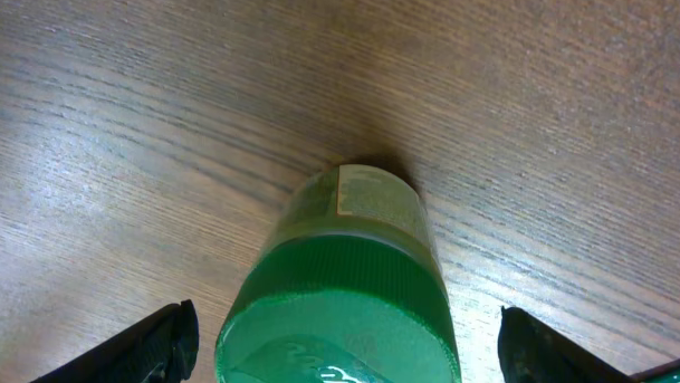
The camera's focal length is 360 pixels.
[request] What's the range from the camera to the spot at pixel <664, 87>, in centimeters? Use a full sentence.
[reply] In this image, the depth of the spot at pixel <664, 87> is roughly 13.3 centimeters.
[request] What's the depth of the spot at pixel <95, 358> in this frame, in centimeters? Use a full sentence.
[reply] Along the camera's viewing axis, the spot at pixel <95, 358> is 6.5 centimeters out.
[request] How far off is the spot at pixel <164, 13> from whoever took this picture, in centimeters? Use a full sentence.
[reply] From the viewpoint of this photo, the spot at pixel <164, 13> is 14.1 centimeters away.
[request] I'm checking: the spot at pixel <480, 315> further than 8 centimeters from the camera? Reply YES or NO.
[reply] YES
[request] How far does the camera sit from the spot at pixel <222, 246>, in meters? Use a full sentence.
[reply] Measured from the camera, the spot at pixel <222, 246> is 0.183 meters away.
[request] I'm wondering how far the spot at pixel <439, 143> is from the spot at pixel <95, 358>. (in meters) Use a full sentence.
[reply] A straight line from the spot at pixel <95, 358> to the spot at pixel <439, 143> would be 0.131 meters long.
